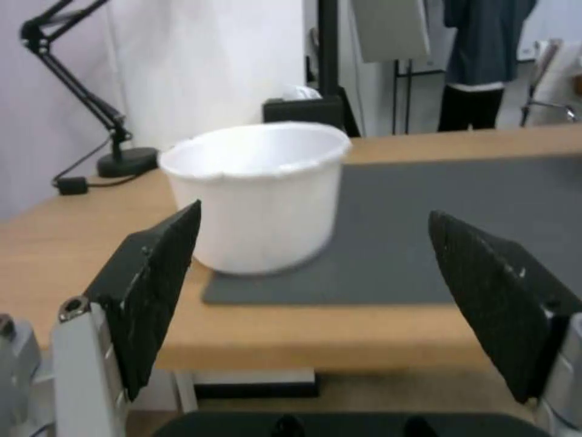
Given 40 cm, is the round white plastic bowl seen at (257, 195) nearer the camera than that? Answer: Yes
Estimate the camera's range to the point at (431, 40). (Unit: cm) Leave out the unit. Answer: 256.6
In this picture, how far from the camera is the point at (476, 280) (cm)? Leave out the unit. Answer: 9.7
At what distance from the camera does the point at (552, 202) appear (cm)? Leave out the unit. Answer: 42.2
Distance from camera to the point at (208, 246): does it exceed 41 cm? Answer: No
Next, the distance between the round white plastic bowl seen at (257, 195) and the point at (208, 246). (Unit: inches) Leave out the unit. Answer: 3.2
